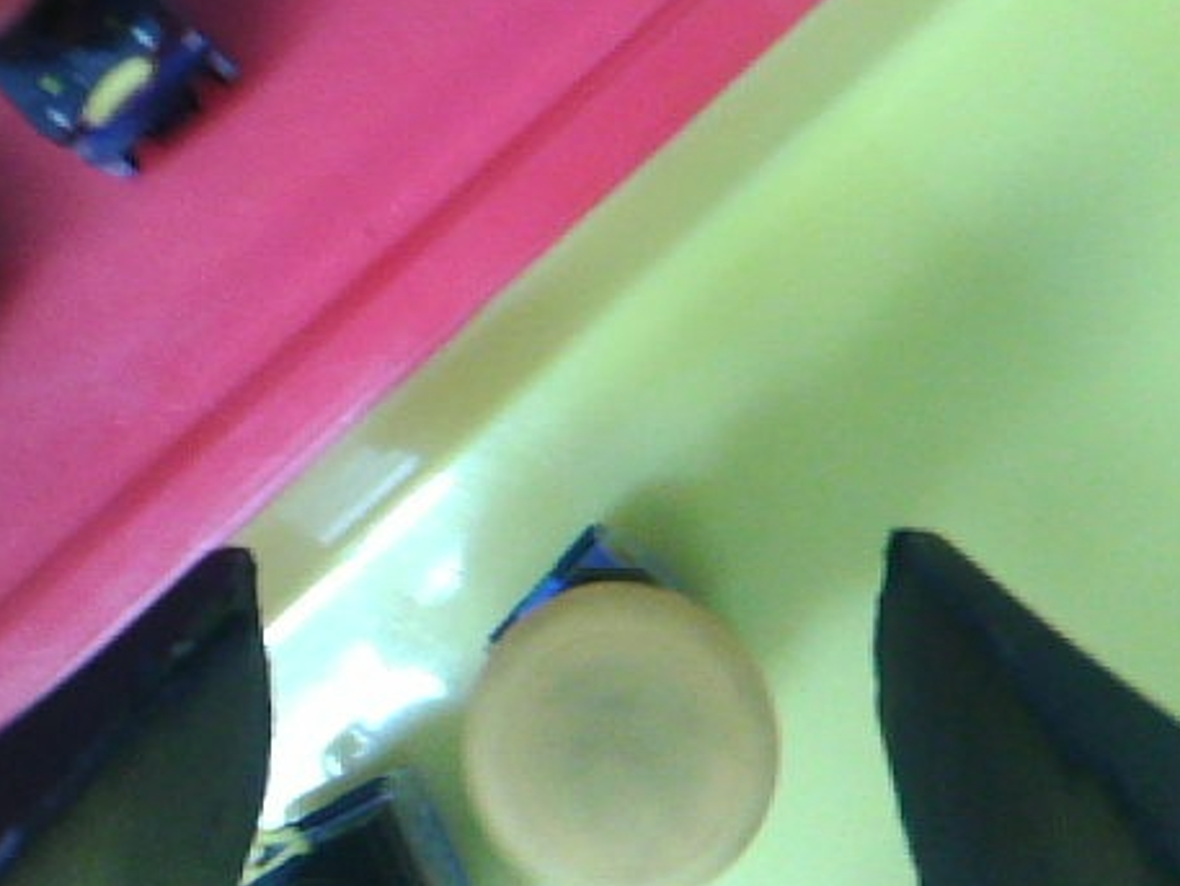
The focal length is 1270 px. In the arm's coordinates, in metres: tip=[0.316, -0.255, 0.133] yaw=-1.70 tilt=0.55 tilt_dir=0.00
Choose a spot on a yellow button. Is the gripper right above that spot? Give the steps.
Yellow button: pixel (618, 742)
Spot straight below the gripper: (623, 611)
Gap right in the picture ≈ -0.001 m
Gap up in the picture ≈ -0.015 m
Picture right, in the arm's axes = (cos(yaw), sin(yaw)) = (cos(-1.70), sin(-1.70)) = (-0.129, -0.992)
Picture up, in the arm's axes = (-sin(yaw), cos(yaw)) = (0.992, -0.129)
Move = gap right × picture right + gap up × picture up = -0.001 × (-0.129, -0.992) + (-0.015) × (0.992, -0.129) = (-0.015, 0.003) m
Goal = tip + move = (0.316, -0.255) + (-0.015, 0.003) = (0.301, -0.252) m
Length of the move = √((-0.015)² + 0.003²) = 0.015 m
Lined up (within 0.02 m)? 0.015 < 0.02, so yes
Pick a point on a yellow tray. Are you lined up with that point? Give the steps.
Yellow tray: pixel (1039, 269)
Spot straight below the gripper: (623, 611)
Gap right in the picture ≈ 0.073 m
Gap up in the picture ≈ 0.055 m
Picture right, in the arm's axes = (cos(yaw), sin(yaw)) = (cos(-1.70), sin(-1.70)) = (-0.129, -0.992)
Picture up, in the arm's axes = (-sin(yaw), cos(yaw)) = (0.992, -0.129)
Move = gap right × picture right + gap up × picture up = 0.073 × (-0.129, -0.992) + 0.055 × (0.992, -0.129) = (0.045, -0.080) m
Goal = tip + move = (0.316, -0.255) + (0.045, -0.080) = (0.361, -0.335) m
Length of the move = √(0.045² + (-0.080)²) = 0.092 m
Lined up (within 0.02 m)? 0.092 ≥ 0.02, so no
